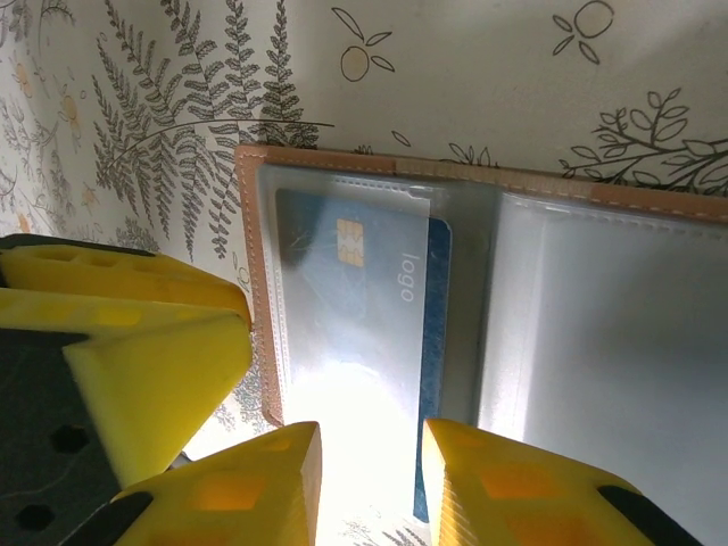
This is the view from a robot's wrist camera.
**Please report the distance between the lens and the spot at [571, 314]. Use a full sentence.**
The z-distance from the camera to the spot at [571, 314] is 8.5 cm.

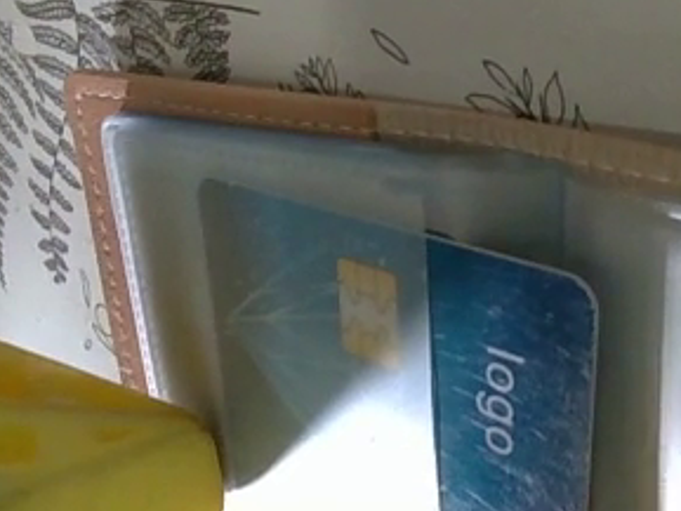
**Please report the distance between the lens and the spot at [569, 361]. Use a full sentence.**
The z-distance from the camera to the spot at [569, 361] is 8.3 cm.

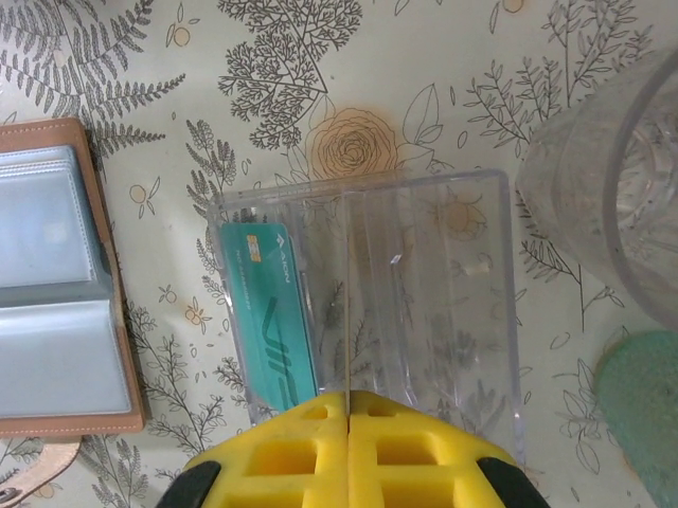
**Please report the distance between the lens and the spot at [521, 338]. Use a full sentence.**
The z-distance from the camera to the spot at [521, 338] is 19.6 cm.

